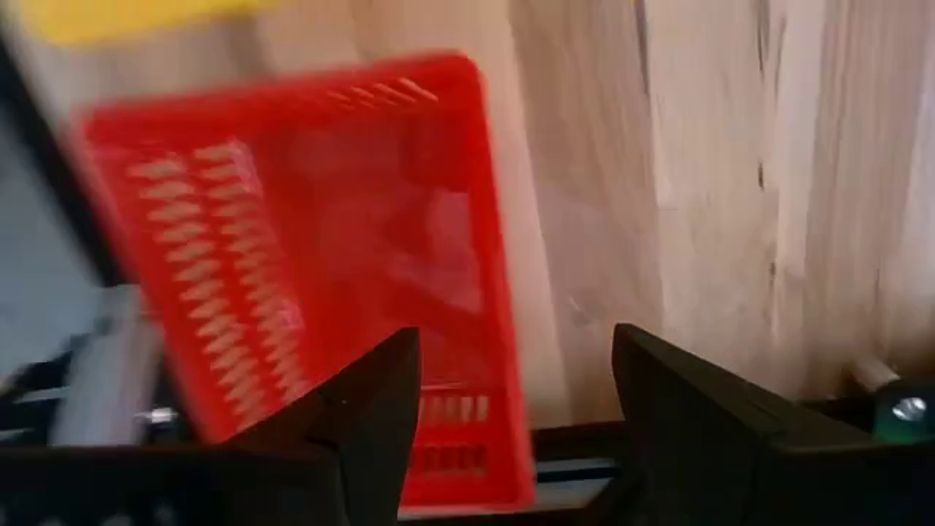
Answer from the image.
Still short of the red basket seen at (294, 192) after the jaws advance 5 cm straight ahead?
Yep.
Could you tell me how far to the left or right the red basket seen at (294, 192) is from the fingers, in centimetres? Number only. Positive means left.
+8.3
